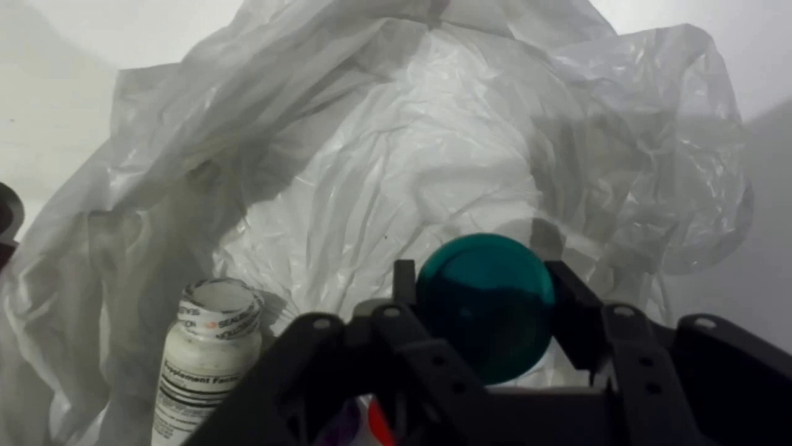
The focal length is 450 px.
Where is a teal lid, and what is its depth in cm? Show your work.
Location: (485, 296)
Opposite edges: (436, 250), (545, 351)
Size in pixels = √((545 − 436)² + (351 − 250)²) = 149 px
Real size ≈ 5.1 cm
Distance = focal length × real size / size in pixels = 450 × 5.1 / 149 = 15.4 cm
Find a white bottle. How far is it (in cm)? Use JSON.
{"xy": [213, 341], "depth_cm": 21.3}
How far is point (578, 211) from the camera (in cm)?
19.6
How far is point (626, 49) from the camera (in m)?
0.15
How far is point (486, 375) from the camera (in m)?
0.16
